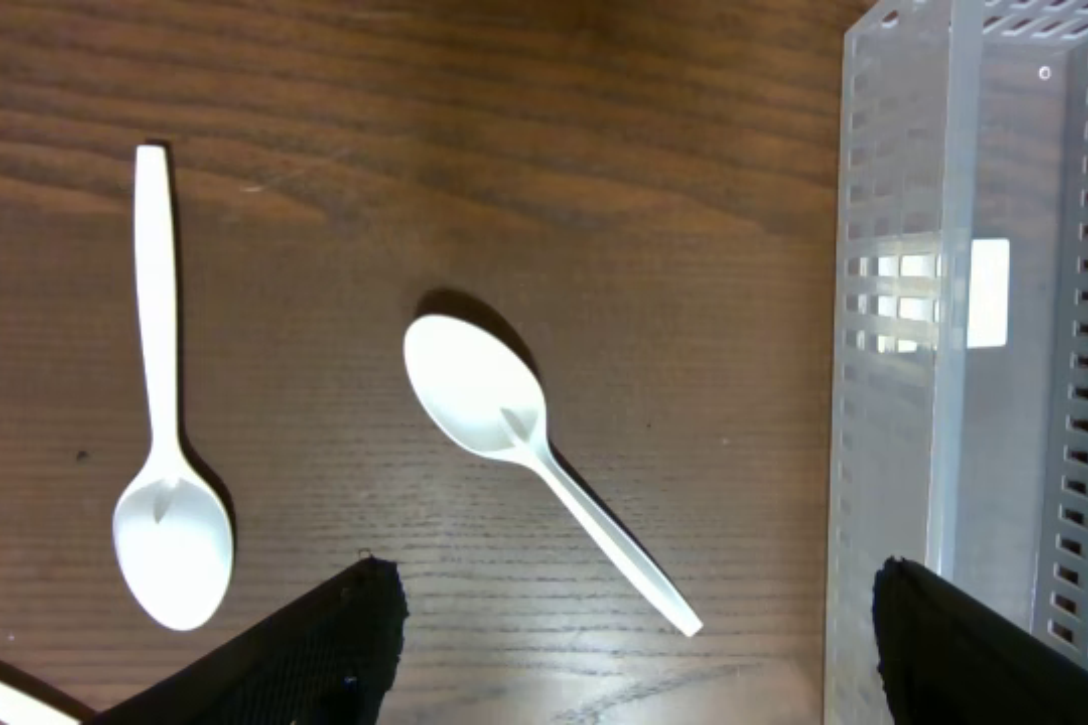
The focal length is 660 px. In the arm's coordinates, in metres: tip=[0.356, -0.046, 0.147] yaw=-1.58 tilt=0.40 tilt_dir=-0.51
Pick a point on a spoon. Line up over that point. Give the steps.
Spoon: at (476, 385)
Spot straight below the gripper: (546, 412)
Error right in the image ≈ -0.025 m
Error up in the image ≈ 0.011 m
Image right, in the arm's axes = (cos(yaw), sin(yaw)) = (cos(-1.58), sin(-1.58)) = (-0.009, -1.000)
Image up, in the arm's axes = (-sin(yaw), cos(yaw)) = (1.000, -0.009)
Move = error right × image right + error up × image up = -0.025 × (-0.009, -1.000) + 0.011 × (1.000, -0.009) = (0.011, 0.025) m
Goal = tip + move = (0.356, -0.046) + (0.011, 0.025) = (0.367, -0.021) m
Length of the move = √(0.011² + 0.025²) = 0.027 m
Already lined up (within 0.02 m)? 0.027 ≥ 0.02, so no
